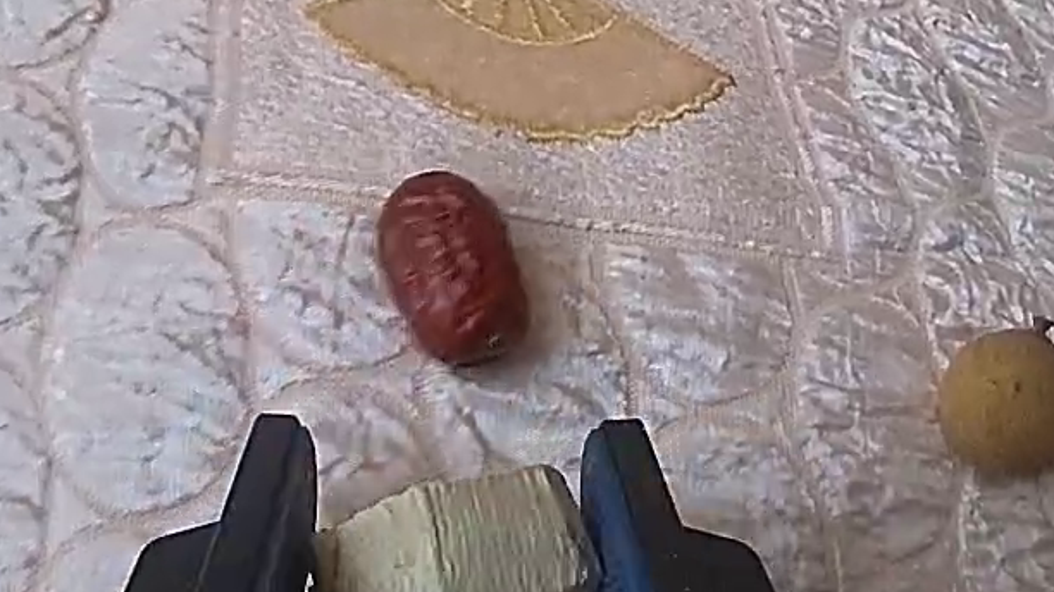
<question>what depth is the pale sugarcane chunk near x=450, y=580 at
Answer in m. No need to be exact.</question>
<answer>Looks like 0.10 m.</answer>
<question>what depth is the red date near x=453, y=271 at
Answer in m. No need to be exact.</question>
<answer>Looks like 0.15 m.</answer>
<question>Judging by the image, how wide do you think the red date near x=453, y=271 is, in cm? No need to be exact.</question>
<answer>Somewhere near 2 cm.</answer>
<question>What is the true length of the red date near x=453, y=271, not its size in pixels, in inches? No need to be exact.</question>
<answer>Around 1 in long.</answer>
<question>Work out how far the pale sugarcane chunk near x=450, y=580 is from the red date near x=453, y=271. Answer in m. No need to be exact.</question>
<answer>Looks like 0.06 m.</answer>
